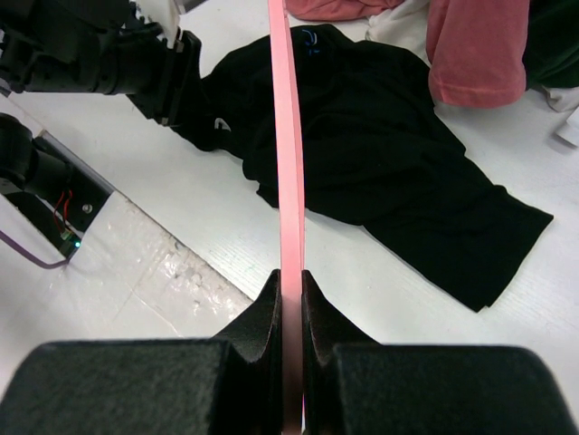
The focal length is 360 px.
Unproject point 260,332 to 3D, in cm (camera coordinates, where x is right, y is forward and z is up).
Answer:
(-0.9, 8.4, -2.6)

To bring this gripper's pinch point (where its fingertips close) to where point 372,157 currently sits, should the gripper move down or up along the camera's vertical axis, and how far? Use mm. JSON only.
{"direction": "up", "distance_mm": 86}

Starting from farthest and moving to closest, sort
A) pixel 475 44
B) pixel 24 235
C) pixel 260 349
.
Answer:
pixel 24 235, pixel 475 44, pixel 260 349

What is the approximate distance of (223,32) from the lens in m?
0.554

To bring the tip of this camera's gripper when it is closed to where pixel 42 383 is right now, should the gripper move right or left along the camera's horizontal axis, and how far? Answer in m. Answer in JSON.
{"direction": "left", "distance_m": 0.021}

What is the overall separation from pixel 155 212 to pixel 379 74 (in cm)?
35.2

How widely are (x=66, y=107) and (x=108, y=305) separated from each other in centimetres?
35.8

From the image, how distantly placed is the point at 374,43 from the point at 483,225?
0.253 m

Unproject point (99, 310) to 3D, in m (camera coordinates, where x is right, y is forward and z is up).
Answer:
(-0.275, 0.490, -0.121)

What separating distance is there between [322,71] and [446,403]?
434 millimetres

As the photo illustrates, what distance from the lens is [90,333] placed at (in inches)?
19.08

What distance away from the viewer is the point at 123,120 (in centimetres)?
56.2

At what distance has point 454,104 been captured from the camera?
34.9 cm

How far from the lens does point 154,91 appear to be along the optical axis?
35.8cm

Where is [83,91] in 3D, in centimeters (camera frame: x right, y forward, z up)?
(-18.7, 30.8, 11.5)

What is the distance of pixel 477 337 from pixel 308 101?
1.034 feet

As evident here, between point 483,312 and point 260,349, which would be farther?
point 483,312

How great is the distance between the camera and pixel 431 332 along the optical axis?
38.7 centimetres

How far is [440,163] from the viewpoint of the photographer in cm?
35.5

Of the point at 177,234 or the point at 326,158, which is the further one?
the point at 177,234

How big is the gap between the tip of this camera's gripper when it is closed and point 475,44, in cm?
26.2

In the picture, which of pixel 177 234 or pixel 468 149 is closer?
pixel 468 149

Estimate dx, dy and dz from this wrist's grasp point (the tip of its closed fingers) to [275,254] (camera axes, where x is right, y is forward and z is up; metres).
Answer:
(-0.025, 0.301, -0.021)

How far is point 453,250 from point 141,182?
43.5 cm

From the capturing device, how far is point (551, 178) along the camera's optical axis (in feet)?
1.286

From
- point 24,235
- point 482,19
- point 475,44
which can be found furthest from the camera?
point 24,235

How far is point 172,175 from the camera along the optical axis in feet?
1.692
